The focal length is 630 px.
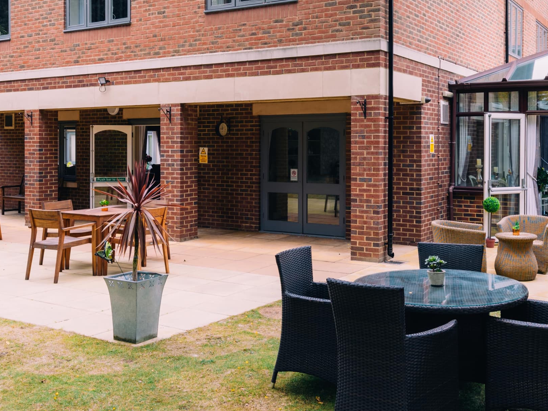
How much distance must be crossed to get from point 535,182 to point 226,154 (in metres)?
5.93

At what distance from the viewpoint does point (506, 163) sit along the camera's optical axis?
10750 mm

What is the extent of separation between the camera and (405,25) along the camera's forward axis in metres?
9.33

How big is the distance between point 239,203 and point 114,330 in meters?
7.18

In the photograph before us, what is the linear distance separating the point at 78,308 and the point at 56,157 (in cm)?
721

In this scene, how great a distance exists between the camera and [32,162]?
42.4 ft

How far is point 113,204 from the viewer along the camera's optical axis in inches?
517

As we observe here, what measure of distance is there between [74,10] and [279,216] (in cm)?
567

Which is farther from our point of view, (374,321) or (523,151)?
(523,151)

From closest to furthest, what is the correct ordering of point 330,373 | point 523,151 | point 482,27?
point 330,373 < point 523,151 < point 482,27

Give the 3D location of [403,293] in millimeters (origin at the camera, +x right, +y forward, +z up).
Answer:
(669, 3240, -439)

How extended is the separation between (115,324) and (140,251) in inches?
89.1

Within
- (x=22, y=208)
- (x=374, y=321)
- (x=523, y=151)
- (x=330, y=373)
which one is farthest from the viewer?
(x=22, y=208)

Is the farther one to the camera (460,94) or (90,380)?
(460,94)

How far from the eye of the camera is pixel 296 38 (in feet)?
30.6

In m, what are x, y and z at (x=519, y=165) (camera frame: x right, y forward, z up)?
(4.32, 10.77, 0.72)

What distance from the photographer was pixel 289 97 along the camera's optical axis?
947 cm

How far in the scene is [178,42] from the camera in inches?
419

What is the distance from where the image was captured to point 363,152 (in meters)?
8.85

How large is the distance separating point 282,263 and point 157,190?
2685 millimetres

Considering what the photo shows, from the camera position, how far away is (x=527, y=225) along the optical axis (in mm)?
8782

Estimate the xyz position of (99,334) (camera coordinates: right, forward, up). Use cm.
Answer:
(-155, 581, -113)

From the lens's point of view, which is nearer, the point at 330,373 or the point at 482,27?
the point at 330,373
